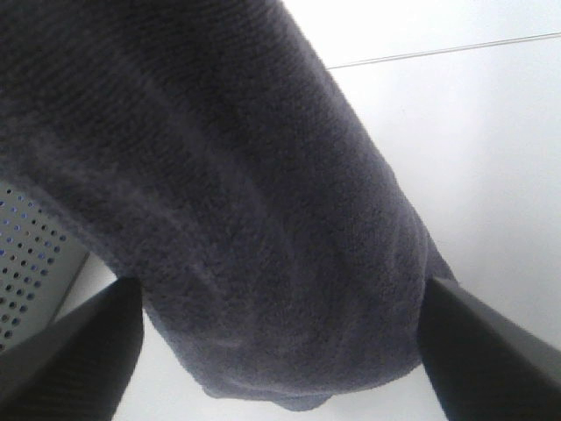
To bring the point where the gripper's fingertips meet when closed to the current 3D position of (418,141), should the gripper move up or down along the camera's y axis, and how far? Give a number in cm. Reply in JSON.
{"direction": "up", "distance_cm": 7.4}

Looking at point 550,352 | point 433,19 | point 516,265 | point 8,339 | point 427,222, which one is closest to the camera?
point 550,352

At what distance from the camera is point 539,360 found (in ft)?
0.257

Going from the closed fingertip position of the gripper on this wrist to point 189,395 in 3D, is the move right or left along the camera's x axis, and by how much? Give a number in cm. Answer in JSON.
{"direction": "left", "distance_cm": 6.5}

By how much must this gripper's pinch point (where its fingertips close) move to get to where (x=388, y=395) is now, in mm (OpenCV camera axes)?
(64, 87, 141)

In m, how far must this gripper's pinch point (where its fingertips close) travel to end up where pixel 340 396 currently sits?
0.181

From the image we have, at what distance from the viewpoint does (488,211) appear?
0.977ft

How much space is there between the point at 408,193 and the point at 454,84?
0.109 meters

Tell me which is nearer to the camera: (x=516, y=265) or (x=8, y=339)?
(x=516, y=265)

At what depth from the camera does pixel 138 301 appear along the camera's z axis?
0.374 ft

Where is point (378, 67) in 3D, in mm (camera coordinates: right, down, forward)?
(92, -120, 416)

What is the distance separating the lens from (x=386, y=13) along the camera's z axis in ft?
1.502

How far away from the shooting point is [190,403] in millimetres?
310

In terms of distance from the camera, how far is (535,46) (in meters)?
0.356

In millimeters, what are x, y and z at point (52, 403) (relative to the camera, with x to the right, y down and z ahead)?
(-39, 35, 75)

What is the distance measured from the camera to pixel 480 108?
1.133 ft

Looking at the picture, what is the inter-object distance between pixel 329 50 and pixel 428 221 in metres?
0.236

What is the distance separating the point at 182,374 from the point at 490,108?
30.7 centimetres

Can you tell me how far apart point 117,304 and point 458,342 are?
0.256 feet

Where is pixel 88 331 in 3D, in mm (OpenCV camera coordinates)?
(-39, 27, 89)

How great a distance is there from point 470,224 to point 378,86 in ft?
0.533

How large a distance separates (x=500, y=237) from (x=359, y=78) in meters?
0.202

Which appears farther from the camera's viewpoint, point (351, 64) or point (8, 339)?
point (351, 64)

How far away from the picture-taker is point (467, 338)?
0.095 meters

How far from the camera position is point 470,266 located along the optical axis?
0.284 meters

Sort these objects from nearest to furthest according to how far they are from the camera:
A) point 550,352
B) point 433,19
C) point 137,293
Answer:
point 550,352 → point 137,293 → point 433,19
